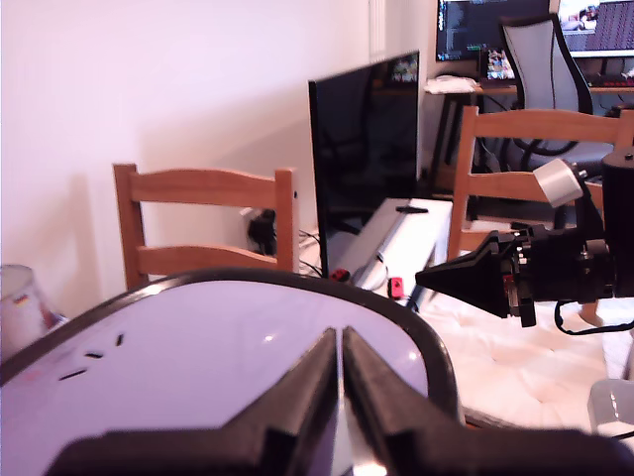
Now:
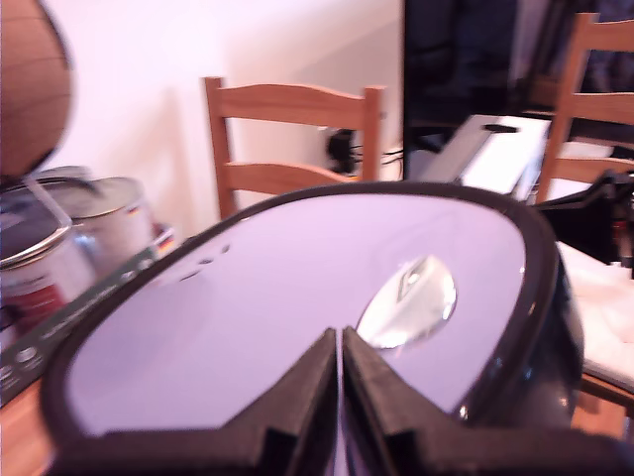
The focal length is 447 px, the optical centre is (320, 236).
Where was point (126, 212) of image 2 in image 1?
[13, 302]
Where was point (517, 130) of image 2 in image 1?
[425, 211]
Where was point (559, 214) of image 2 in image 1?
[453, 273]
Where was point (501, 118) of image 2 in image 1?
[410, 200]
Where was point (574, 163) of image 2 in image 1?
[476, 236]
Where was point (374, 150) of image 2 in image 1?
[290, 230]
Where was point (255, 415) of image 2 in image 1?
on the gripper
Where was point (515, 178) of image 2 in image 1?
[428, 254]
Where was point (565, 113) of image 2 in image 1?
[462, 192]
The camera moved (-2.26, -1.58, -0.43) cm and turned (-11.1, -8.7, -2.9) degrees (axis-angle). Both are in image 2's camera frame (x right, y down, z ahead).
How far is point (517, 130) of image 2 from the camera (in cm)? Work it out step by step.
In image 1: (425, 211)
Lens distortion: small
Without the rotation = (425, 211) rotated by (11.1, 8.7, 2.9) degrees = (508, 126)
Disparity in x = 508 - 517 = -9 px, too small to triangulate
Estimated depth: about 172.2 cm
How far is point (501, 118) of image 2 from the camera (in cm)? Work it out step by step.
In image 1: (410, 200)
Lens distortion: small
Without the rotation = (410, 200) rotated by (11.1, 8.7, 2.9) degrees = (492, 113)
Disparity in x = 492 - 501 = -9 px, too small to triangulate
Estimated depth: about 184.0 cm
